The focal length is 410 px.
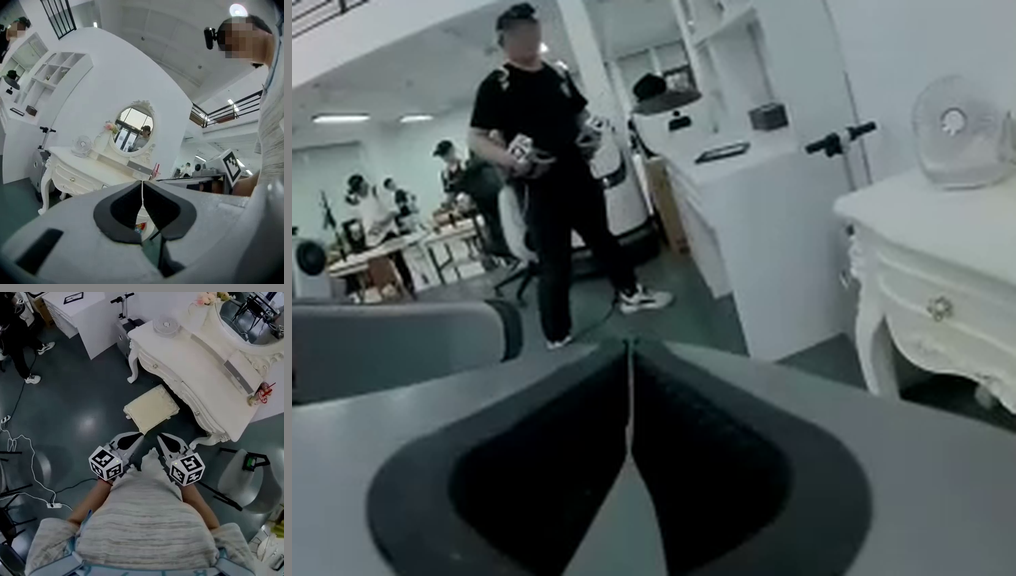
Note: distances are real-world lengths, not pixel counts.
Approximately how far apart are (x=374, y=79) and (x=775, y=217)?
15.215 feet

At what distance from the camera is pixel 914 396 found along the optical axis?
3.847ft

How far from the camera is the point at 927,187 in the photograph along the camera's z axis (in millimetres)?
652

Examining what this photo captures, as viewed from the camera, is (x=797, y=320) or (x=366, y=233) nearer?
(x=797, y=320)

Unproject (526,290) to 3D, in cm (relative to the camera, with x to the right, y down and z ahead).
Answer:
(-92.2, 4.7, 299.3)

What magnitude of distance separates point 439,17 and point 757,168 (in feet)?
11.361

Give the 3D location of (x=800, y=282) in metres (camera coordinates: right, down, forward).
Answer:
(0.535, -0.003, 1.512)

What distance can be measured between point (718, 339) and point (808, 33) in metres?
1.301

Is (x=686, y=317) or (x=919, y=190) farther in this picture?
(x=686, y=317)

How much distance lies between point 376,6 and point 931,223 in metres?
4.575

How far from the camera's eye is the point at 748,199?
135.6 centimetres

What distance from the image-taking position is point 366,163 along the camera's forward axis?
13.696 feet

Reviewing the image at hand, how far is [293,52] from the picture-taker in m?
2.927

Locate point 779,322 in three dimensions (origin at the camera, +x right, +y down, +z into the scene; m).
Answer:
(0.469, 0.145, 1.593)

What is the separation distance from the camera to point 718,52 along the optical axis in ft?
5.744

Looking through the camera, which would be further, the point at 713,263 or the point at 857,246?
the point at 713,263

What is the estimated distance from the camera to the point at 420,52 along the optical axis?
10.920 feet

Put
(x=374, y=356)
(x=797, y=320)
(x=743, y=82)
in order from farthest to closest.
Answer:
(x=743, y=82) > (x=797, y=320) > (x=374, y=356)

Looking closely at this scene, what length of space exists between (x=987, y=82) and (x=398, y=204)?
16.070 feet

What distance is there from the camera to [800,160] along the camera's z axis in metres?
1.292

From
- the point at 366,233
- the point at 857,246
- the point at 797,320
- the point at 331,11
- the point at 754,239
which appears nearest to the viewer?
the point at 857,246

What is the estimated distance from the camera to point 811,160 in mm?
1291

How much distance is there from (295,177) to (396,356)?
241.02 inches
